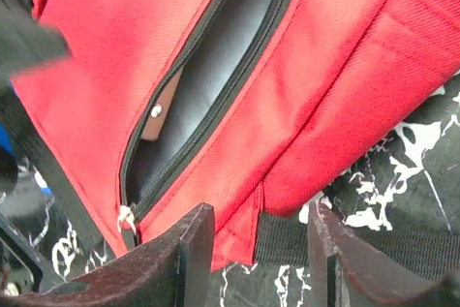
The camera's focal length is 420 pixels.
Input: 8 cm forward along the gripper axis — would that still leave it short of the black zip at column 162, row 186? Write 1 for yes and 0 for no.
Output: 0
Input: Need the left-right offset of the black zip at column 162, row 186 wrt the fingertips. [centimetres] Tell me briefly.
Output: 4.8 cm left or so.
